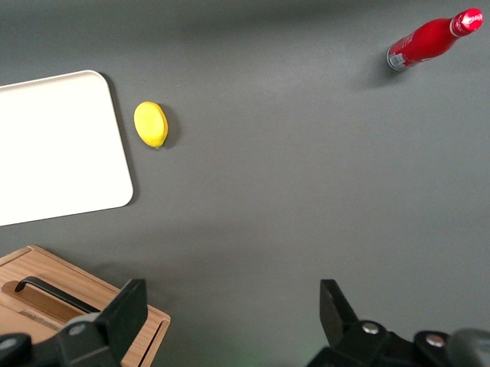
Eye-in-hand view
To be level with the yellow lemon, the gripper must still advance 16in.
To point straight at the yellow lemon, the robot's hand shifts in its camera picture up.
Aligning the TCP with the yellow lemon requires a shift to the left.
